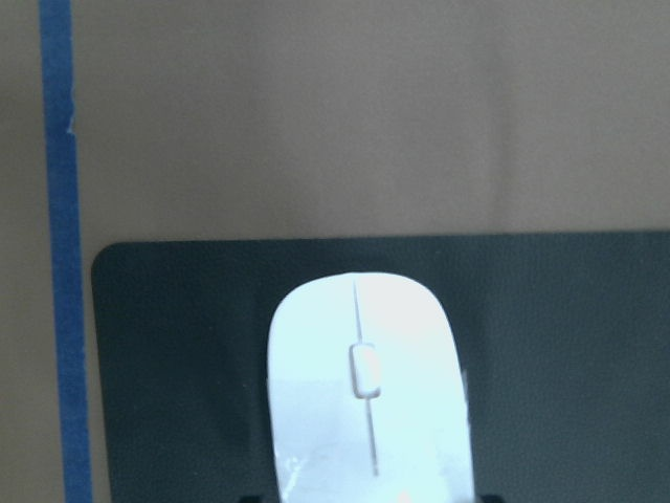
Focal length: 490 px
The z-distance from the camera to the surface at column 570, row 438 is 16.7 centimetres.
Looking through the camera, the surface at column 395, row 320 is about 15.2 centimetres away.
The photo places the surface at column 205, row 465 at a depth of 16.9 centimetres.
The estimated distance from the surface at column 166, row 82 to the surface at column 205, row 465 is 12.9 centimetres.
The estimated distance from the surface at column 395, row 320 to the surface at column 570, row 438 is 7.7 centimetres.
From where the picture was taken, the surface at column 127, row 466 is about 16.9 centimetres away.
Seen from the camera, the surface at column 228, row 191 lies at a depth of 15.7 centimetres.
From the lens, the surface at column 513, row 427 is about 16.7 centimetres away.
